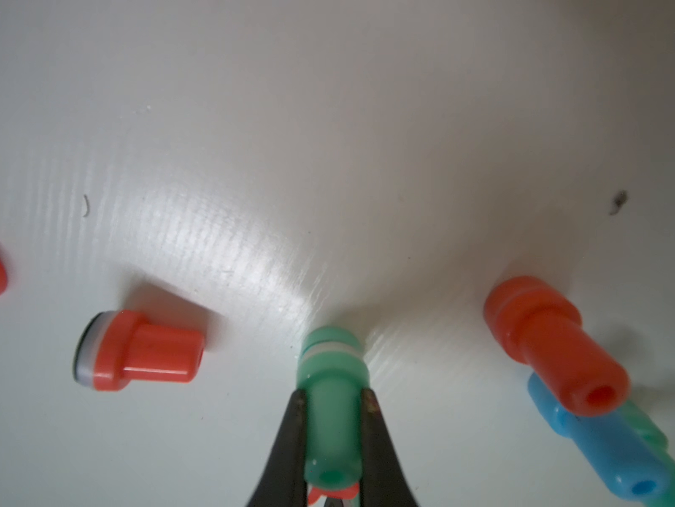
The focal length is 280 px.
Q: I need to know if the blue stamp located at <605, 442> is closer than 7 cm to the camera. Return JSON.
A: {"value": false}
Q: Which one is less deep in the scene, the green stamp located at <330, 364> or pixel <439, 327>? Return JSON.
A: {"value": "green stamp located at <330, 364>"}
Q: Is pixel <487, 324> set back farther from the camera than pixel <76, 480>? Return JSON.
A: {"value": false}
